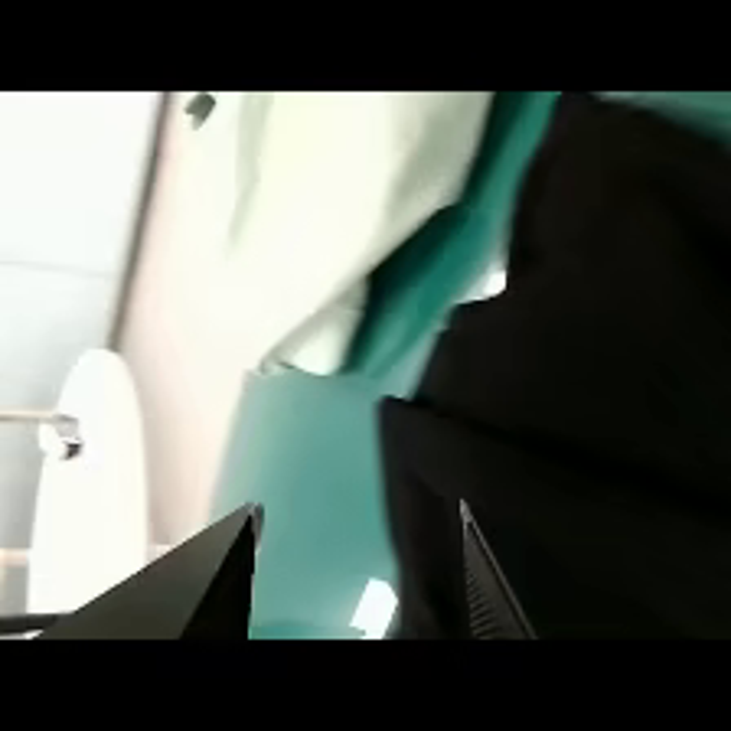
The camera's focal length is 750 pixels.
For this photo, is the surface at (171, 559) or the surface at (135, 164) closer to the camera? Use a full sentence.

Between the surface at (135, 164) and the surface at (171, 559), the nearer to the camera turns out to be the surface at (171, 559).

Is the surface at (621, 311) further away from the camera than the surface at (422, 386)? (Y/N)

N

Find the distance between the surface at (24, 478) and the camera. Roughly is fine. Use a full sentence.

From the lens, the surface at (24, 478) is about 0.96 meters away.

Report the depth difference of the surface at (122, 256) with respect to the surface at (220, 350). Roughly is fine. Use a full sentence.

The surface at (122, 256) is farther from the camera than the surface at (220, 350) by 0.25 meters.

